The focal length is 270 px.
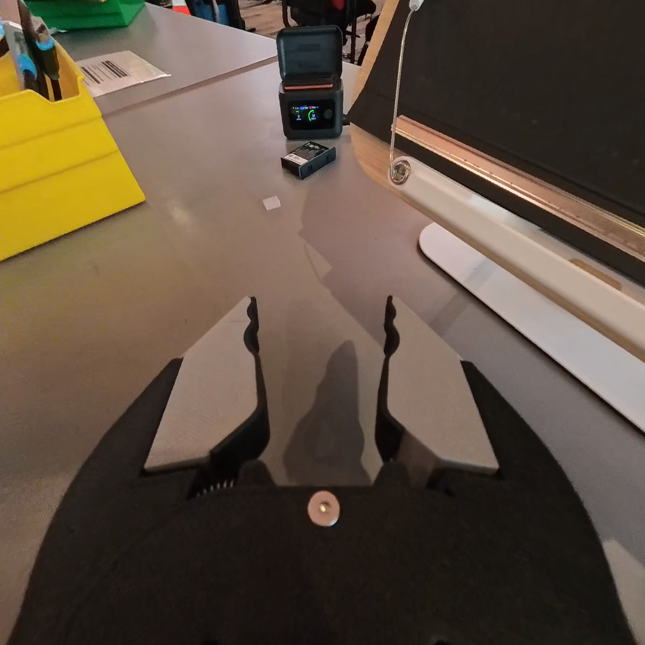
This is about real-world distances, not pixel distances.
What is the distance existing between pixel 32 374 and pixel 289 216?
237mm

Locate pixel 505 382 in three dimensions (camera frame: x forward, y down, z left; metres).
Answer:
(0.175, 0.038, -0.118)

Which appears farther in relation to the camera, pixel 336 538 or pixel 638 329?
pixel 638 329

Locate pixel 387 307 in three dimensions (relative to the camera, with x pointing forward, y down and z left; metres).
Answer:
(0.127, -0.007, -0.030)

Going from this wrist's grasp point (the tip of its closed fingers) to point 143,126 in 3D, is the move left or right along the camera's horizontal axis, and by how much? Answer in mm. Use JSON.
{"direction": "left", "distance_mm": 257}

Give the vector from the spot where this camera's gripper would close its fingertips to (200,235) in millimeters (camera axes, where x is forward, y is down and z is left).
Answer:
(108, -69, 117)

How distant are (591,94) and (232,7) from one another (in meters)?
4.665

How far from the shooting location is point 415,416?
7.2cm

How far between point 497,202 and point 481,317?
0.099 m

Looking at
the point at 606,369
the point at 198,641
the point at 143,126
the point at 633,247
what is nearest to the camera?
the point at 198,641

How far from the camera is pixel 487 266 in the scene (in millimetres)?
222

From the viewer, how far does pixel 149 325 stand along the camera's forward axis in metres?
0.208

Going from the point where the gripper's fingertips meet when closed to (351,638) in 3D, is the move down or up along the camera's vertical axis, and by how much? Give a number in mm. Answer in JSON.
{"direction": "down", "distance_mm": 57}

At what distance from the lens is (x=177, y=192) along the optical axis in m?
0.300

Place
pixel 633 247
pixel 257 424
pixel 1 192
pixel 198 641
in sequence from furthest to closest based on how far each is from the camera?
pixel 1 192 → pixel 633 247 → pixel 257 424 → pixel 198 641

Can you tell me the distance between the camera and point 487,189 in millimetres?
126

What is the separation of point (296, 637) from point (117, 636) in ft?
0.079

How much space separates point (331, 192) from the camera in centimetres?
29.1

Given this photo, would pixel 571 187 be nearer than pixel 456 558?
No

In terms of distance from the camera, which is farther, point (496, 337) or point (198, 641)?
point (496, 337)

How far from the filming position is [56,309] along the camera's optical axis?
0.719ft

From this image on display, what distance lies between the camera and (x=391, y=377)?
8.4cm

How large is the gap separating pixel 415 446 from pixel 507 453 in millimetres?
21

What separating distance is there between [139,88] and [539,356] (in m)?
0.687

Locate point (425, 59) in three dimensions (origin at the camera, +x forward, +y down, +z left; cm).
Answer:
(13.9, -13.5, -5.3)

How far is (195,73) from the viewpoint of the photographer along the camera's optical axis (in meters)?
0.493

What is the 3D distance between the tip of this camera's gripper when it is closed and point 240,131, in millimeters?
351
